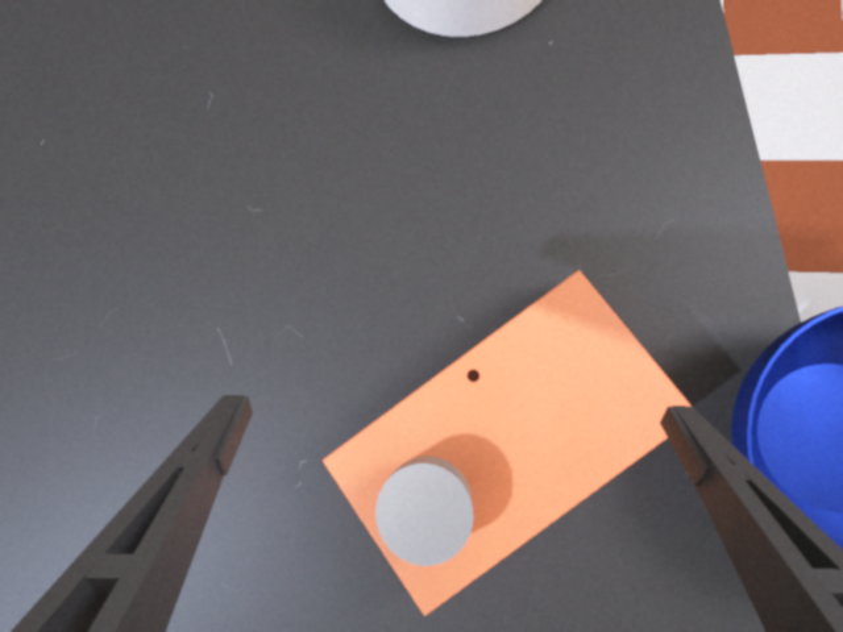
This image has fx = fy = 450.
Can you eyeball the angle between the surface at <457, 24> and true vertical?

approximately 0 degrees

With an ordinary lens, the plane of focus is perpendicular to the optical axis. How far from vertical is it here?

approximately 81 degrees

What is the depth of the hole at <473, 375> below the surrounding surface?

approximately 0.8 cm

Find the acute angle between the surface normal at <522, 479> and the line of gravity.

approximately 0 degrees

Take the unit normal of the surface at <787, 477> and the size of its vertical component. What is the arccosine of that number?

approximately 0 degrees

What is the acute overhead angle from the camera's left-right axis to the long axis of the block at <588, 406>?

approximately 36 degrees

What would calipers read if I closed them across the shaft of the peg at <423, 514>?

approximately 3.1 cm

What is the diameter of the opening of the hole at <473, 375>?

approximately 0.5 cm

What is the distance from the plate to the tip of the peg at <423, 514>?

approximately 1.3 cm

